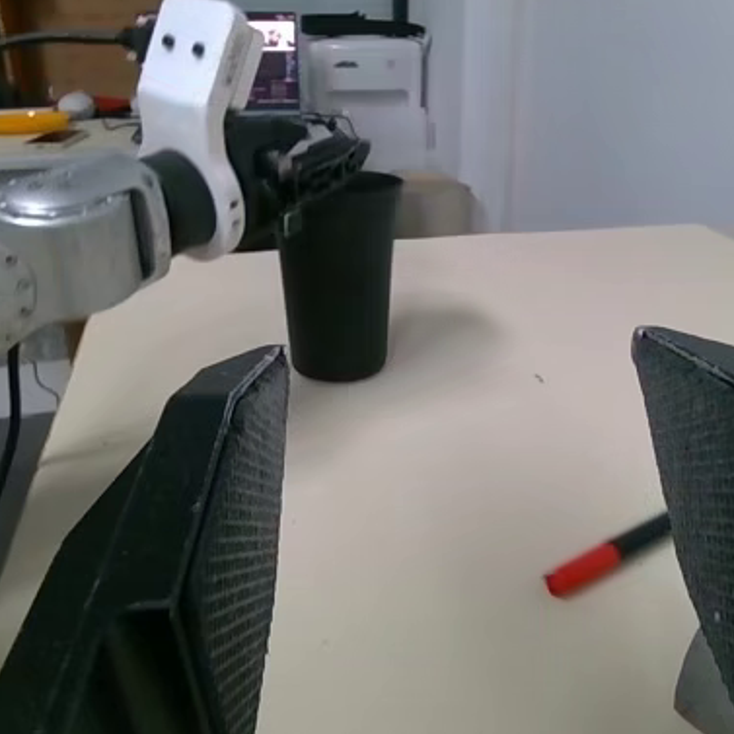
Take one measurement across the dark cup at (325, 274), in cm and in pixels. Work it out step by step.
Physical size ≈ 6.2 cm
Endpoints: (282, 270), (390, 280)
Size in pixels = √((390 − 282)² + (280 − 270)²) = 108 px
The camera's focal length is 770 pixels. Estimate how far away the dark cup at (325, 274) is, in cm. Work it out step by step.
Depth = focal length × physical size / size in pixels = 770 × 6.2 / 108 = 44.2 cm
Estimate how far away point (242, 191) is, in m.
0.36
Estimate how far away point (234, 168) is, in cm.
36.1
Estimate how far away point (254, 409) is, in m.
0.08
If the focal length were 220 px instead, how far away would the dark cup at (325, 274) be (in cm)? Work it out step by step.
Depth = focal length × physical size / size in pixels = 220 × 6.2 / 108 = 12.6 cm
